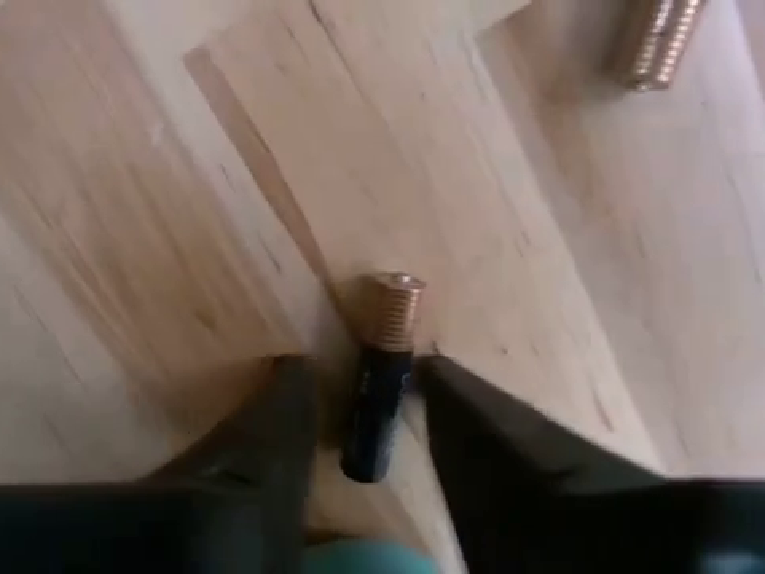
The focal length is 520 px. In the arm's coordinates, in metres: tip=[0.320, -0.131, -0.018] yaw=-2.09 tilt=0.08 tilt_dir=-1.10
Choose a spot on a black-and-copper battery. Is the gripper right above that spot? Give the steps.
Black-and-copper battery: pixel (386, 357)
Going straight down, the gripper lands at: (374, 377)
Error right in the image ~ 0.000 m
Error up in the image ~ 0.009 m
Image right, in the arm's axes = (cos(yaw), sin(yaw)) = (cos(-2.09), sin(-2.09)) = (-0.496, -0.868)
Image up, in the arm's axes = (-sin(yaw), cos(yaw)) = (0.868, -0.496)
Move = error right * image right + error up * image up = 0.000 * (-0.496, -0.868) + 0.009 * (0.868, -0.496) = (0.008, -0.004) m
Goal = tip + move = (0.320, -0.131) + (0.008, -0.004) = (0.328, -0.135) m
Distance to move = sqrt(0.008**2 + (-0.004)**2) = 0.009 m
Lined up (within 0.02 m)? 0.009 < 0.02, so yes
